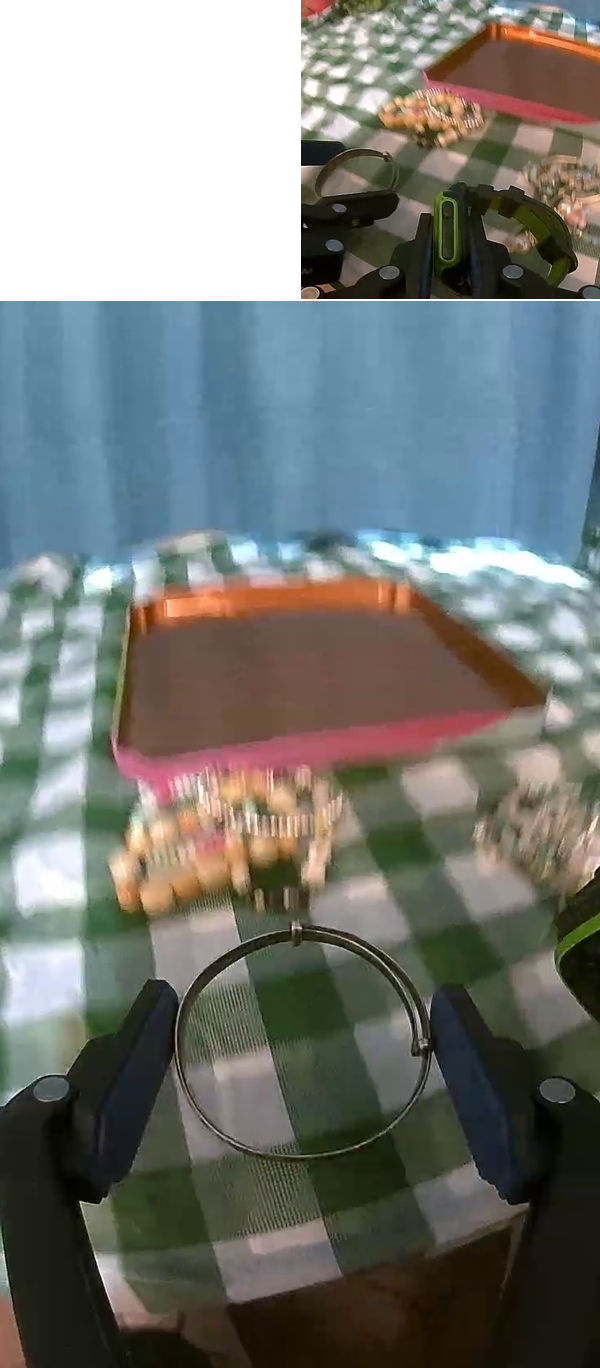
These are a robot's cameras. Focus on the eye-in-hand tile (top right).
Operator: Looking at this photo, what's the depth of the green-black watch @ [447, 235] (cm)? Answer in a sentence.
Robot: I'd say 9.7 cm.
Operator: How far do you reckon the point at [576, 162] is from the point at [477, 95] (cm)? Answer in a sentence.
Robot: They're about 11.7 cm apart.
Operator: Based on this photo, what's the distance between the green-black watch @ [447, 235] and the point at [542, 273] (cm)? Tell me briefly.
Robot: Approximately 8.2 cm.
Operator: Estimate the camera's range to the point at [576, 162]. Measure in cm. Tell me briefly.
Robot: 19.9 cm.
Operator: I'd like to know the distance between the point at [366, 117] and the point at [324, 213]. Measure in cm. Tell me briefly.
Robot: Close to 17.6 cm.
